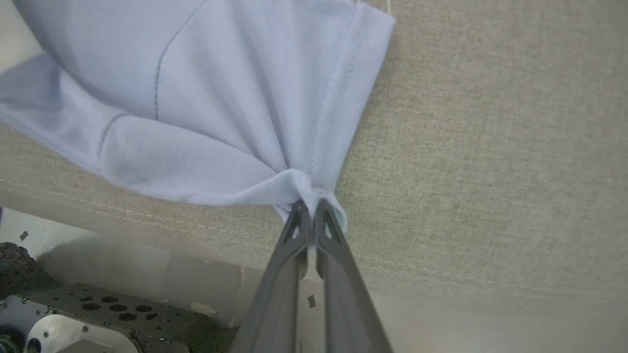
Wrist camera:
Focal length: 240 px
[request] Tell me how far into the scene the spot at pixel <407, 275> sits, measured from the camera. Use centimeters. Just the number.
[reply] 12.7
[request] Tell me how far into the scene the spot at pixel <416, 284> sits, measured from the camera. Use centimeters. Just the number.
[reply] 12.7
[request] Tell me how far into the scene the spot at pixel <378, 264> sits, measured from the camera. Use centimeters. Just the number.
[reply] 12.6
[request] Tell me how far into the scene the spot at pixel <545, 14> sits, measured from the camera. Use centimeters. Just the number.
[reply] 13.3
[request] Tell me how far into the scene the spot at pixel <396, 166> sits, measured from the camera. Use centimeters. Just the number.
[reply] 12.2
